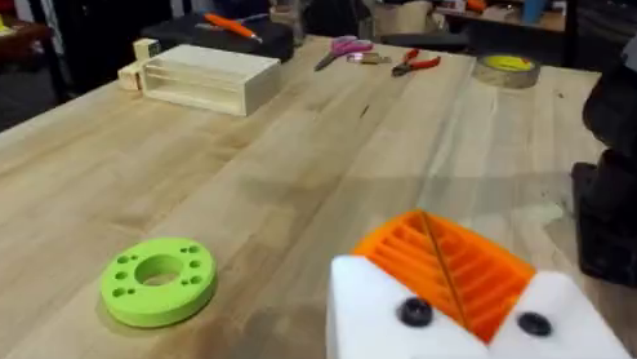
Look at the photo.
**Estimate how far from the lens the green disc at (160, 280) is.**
about 387 millimetres

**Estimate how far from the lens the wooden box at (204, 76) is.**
about 684 millimetres

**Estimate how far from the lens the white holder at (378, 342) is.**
about 104 millimetres

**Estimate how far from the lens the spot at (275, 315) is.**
about 363 millimetres

